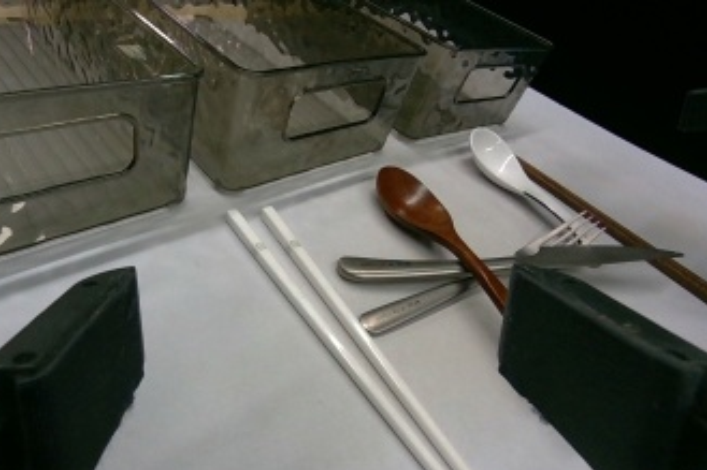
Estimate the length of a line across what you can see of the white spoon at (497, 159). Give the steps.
Real span ≈ 7.8 cm
Edges: (471, 132), (541, 207)
Apparent span = √((541 − 471)² + (207 − 132)²) = 103 px
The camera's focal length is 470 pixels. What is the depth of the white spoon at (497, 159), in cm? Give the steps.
Distance from the camera = focal length × real span / apparent span = 470 × 7.8 / 103 = 35.6 cm
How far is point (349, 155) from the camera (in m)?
0.33
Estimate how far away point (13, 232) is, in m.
0.20
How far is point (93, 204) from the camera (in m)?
0.22
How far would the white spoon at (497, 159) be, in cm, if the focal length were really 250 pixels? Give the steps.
Distance from the camera = focal length × real span / apparent span = 250 × 7.8 / 103 = 18.9 cm
